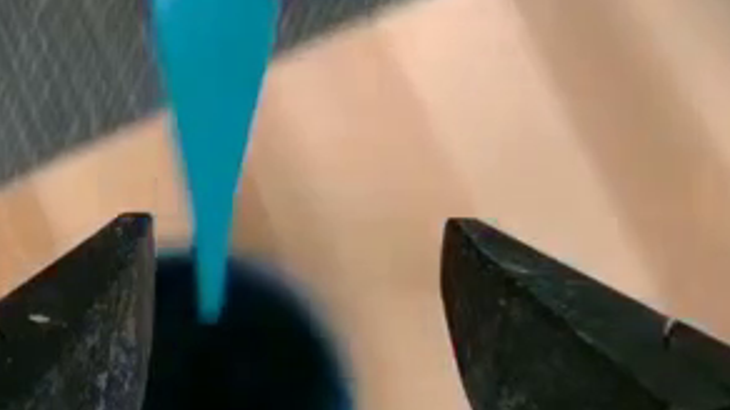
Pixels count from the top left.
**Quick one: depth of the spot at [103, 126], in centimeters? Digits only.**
28

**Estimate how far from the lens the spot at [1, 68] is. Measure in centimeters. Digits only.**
28

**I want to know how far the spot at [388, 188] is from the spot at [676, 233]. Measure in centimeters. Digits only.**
10

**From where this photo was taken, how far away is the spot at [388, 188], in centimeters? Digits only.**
29

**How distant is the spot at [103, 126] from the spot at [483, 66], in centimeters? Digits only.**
14

